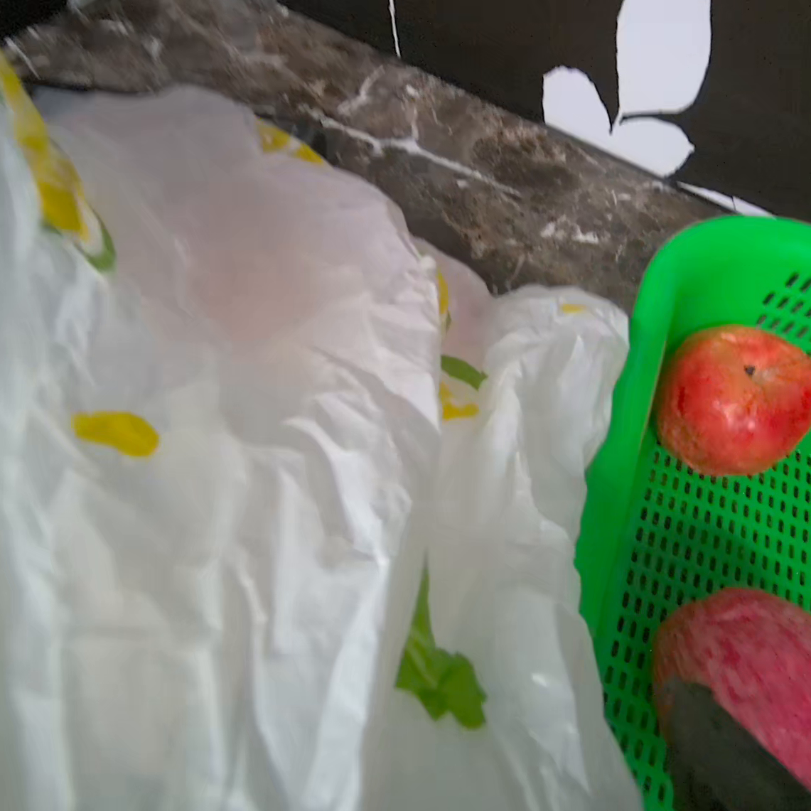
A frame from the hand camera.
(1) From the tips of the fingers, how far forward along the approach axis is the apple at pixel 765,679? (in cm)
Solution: The forward distance from the fingertips along the gripper's pointing direction to the apple at pixel 765,679 is 5.3 centimetres.
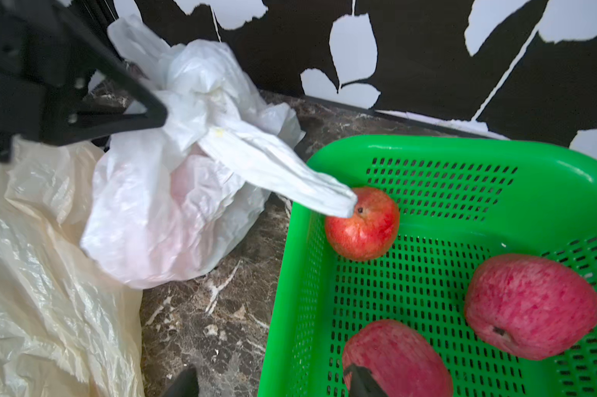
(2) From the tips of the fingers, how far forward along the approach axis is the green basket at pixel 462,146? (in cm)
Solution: The forward distance from the fingertips along the gripper's pointing direction to the green basket at pixel 462,146 is 18.5 centimetres.
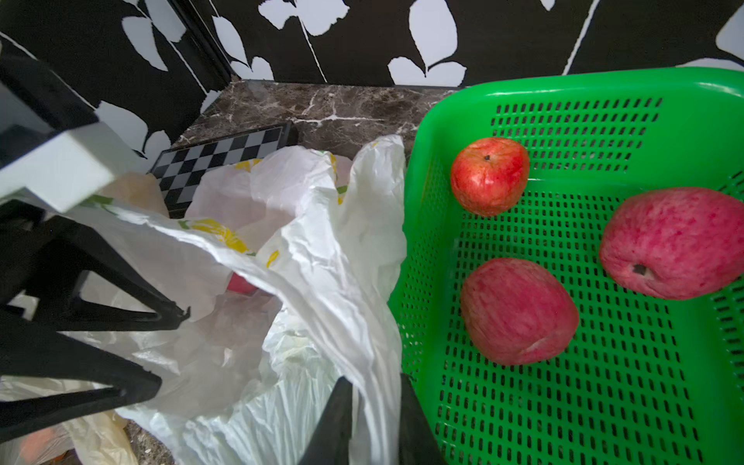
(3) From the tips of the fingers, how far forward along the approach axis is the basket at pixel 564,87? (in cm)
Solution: The forward distance from the fingertips along the gripper's pointing direction to the basket at pixel 564,87 is 20.8 centimetres.
